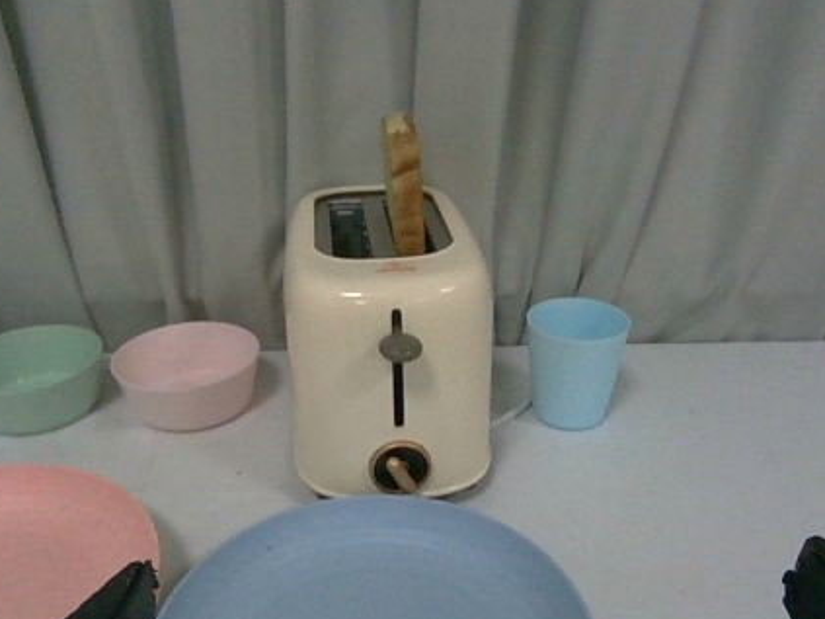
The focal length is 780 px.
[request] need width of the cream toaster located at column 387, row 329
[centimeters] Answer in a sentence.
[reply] Measured across, the cream toaster located at column 387, row 329 comes to 12.6 cm.
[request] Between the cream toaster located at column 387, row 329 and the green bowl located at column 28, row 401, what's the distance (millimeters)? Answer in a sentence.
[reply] The segment joining the cream toaster located at column 387, row 329 and the green bowl located at column 28, row 401 has a length of 316 mm.
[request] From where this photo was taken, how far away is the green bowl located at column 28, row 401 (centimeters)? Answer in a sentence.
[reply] Along the camera's viewing axis, the green bowl located at column 28, row 401 is 60.1 cm out.
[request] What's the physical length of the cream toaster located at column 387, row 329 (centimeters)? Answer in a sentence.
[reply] In the real world, the longest dimension of the cream toaster located at column 387, row 329 is about 19.4 cm.
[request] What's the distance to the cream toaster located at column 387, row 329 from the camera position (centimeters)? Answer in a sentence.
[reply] The range from the camera to the cream toaster located at column 387, row 329 is 45.6 cm.
